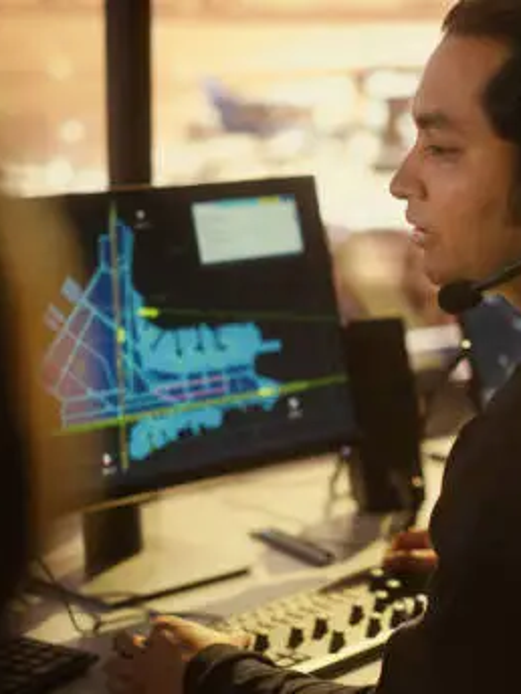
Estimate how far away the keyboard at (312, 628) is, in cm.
147.9
